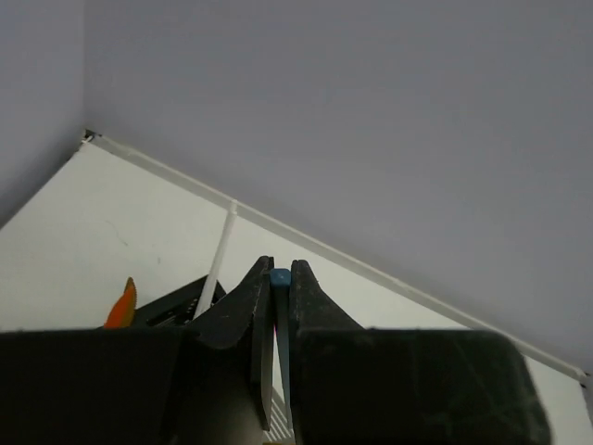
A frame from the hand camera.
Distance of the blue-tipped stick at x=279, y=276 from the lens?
Roughly 4.8 in.
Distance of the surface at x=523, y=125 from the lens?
Roughly 17.5 in.
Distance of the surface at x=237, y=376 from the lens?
Roughly 2.5 in.
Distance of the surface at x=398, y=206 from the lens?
Roughly 23.2 in.
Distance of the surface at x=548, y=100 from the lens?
Roughly 16.3 in.
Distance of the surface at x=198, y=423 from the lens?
Roughly 2.0 in.
